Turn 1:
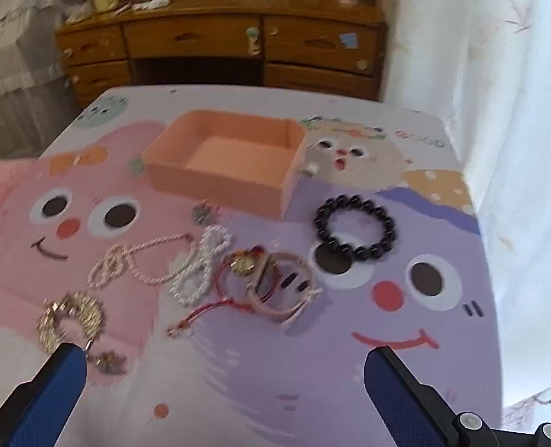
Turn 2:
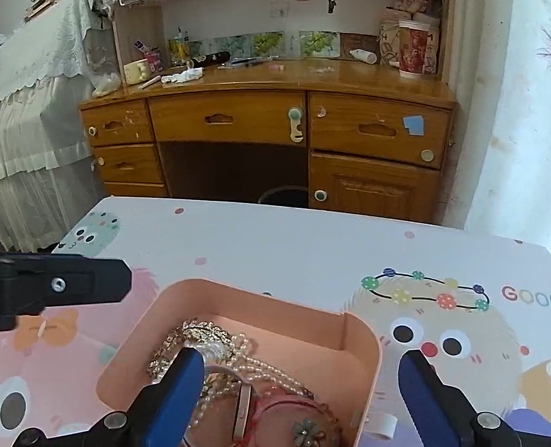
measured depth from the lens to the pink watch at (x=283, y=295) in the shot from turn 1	31.5cm.
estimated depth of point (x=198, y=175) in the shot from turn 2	120.2cm.
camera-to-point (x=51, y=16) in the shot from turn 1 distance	100.4cm.
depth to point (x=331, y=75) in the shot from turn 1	95.9cm.
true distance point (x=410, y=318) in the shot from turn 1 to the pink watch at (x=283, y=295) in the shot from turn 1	12.7cm.
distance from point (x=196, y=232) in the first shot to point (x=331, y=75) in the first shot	79.9cm.
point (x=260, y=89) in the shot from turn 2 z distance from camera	78.1cm.
